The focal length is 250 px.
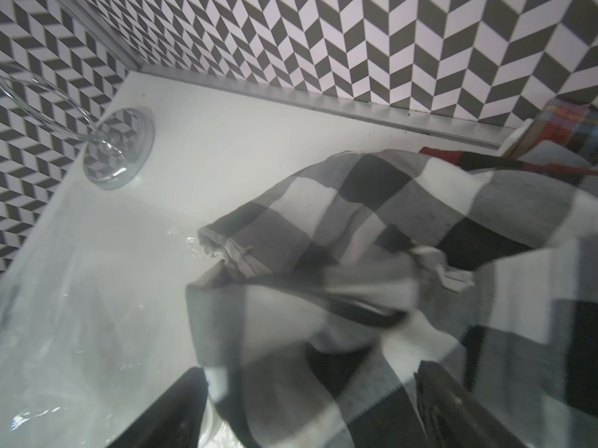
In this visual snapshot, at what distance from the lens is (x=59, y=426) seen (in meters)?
0.306

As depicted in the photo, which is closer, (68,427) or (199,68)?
(68,427)

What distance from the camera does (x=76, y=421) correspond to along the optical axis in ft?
0.992

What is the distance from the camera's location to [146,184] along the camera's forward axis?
0.417 meters

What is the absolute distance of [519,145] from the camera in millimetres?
251

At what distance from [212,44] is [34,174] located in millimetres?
425

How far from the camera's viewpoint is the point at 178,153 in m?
0.425

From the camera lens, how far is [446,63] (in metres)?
0.249

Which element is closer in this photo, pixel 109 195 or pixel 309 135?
pixel 309 135

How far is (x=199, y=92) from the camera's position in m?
0.449

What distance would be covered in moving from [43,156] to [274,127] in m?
0.466

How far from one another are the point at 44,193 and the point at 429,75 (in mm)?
683

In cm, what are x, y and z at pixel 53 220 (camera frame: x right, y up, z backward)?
(-48.1, 0.5, -46.3)

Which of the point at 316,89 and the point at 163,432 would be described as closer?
the point at 163,432

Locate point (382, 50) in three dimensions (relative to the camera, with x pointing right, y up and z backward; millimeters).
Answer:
(84, 164, -263)

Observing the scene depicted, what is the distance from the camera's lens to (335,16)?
25.1 cm

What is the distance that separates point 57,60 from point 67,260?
34.0 centimetres
